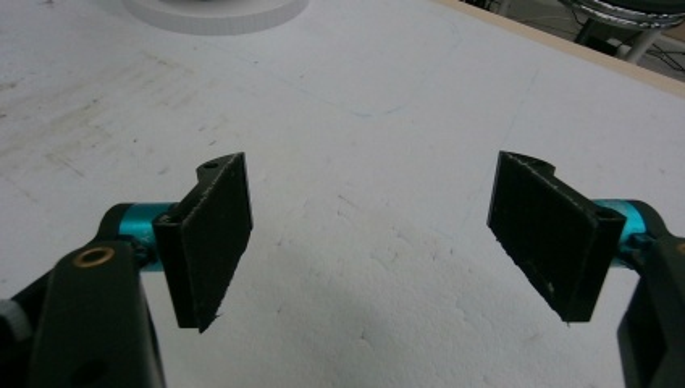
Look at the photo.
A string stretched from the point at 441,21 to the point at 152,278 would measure 32 cm.
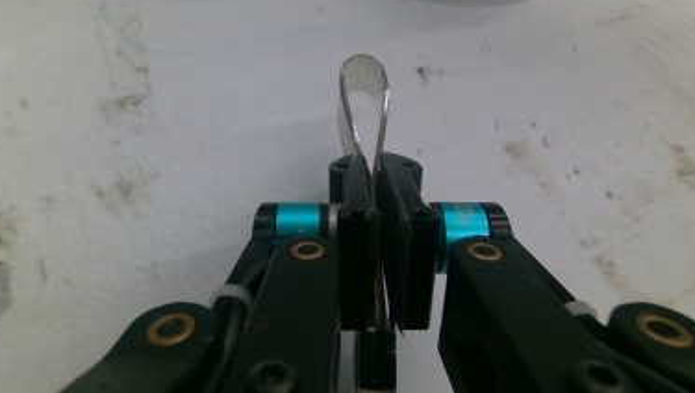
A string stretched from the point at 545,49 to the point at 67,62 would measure 21 cm.
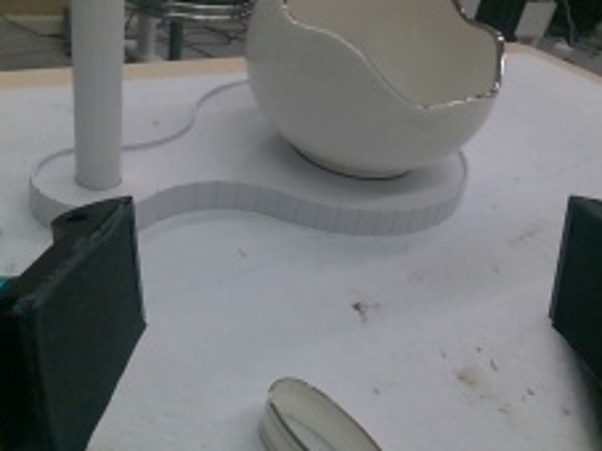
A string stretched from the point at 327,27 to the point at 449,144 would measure 11 cm.
